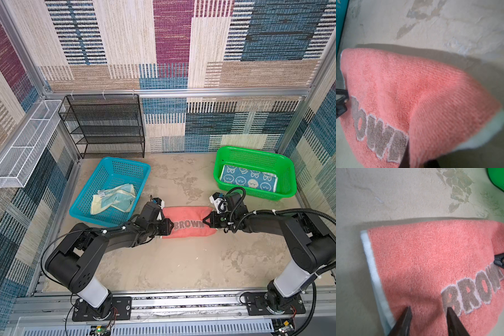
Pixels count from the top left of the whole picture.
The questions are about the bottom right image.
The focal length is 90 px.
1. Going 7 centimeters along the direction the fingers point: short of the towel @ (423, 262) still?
no
